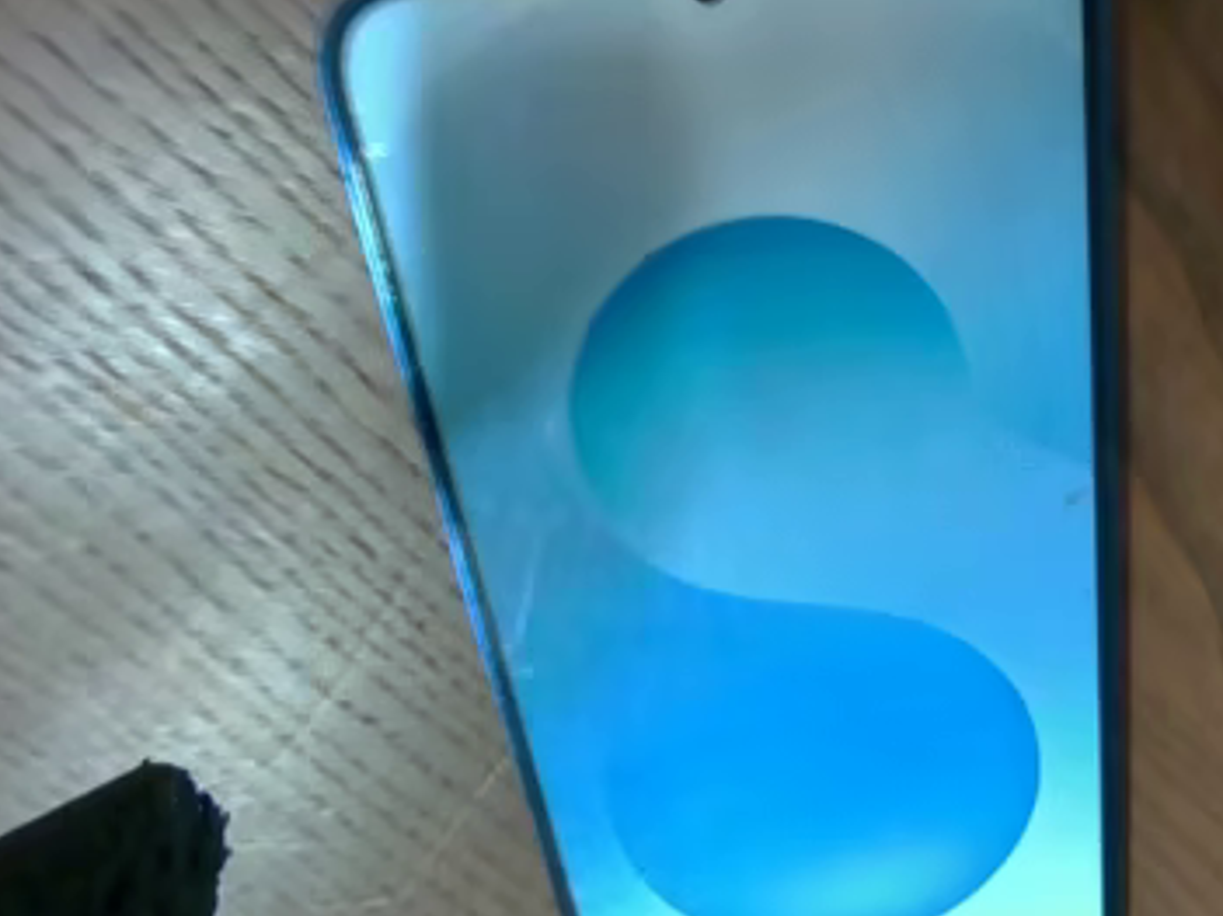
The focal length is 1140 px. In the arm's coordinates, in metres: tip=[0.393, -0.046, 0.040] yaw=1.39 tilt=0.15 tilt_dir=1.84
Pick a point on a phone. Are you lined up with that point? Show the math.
Phone: pixel (729, 144)
Going straight down, the gripper lands at: (711, 580)
Gap right in the picture: about 0.003 m
Gap up in the picture: about 0.051 m
Picture right, in the arm's axes = (cos(yaw), sin(yaw)) = (cos(1.39), sin(1.39)) = (0.180, 0.984)
Picture up, in the arm's axes = (-sin(yaw), cos(yaw)) = (-0.984, 0.180)
Move = gap right * picture right + gap up * picture up = 0.003 * (0.180, 0.984) + 0.051 * (-0.984, 0.180) = (-0.050, 0.012) m
Target = tip + move = (0.393, -0.046) + (-0.050, 0.012) = (0.343, -0.034) m
Distance to move = sqrt((-0.050)^2 + 0.012^2) = 0.051 m
Lined up (within 0.02 m)? 0.051 >= 0.02, so no
